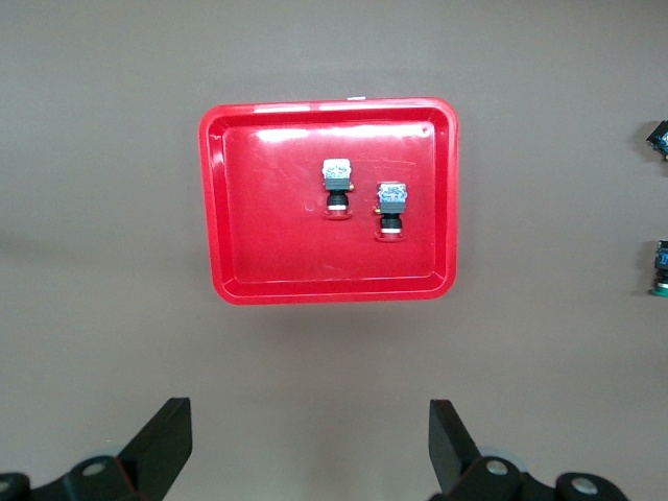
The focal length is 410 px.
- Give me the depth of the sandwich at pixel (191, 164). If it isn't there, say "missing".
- missing
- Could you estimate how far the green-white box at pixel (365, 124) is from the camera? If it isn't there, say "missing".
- missing
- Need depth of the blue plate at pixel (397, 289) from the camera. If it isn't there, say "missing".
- missing
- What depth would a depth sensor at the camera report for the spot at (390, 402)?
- 62.0 cm
